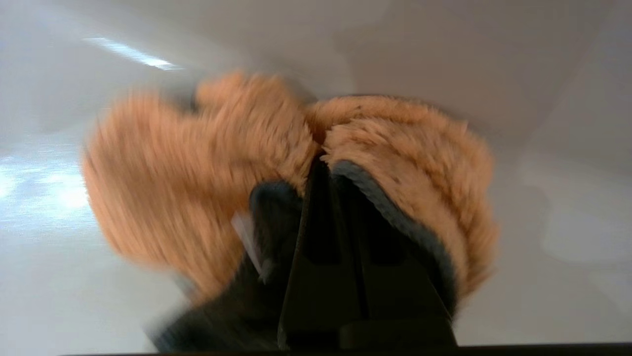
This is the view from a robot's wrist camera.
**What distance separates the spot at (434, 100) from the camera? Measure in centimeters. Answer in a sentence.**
The spot at (434, 100) appears at a camera distance of 10.7 centimeters.

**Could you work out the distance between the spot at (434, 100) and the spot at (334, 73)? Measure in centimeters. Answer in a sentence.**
The segment joining the spot at (434, 100) and the spot at (334, 73) has a length of 3.5 centimeters.

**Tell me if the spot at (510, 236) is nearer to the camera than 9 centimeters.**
no

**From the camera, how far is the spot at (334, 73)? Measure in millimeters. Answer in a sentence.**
The spot at (334, 73) appears at a camera distance of 105 millimeters.

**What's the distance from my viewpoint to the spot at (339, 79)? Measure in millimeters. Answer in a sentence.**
From where the picture was taken, the spot at (339, 79) is about 106 millimeters away.

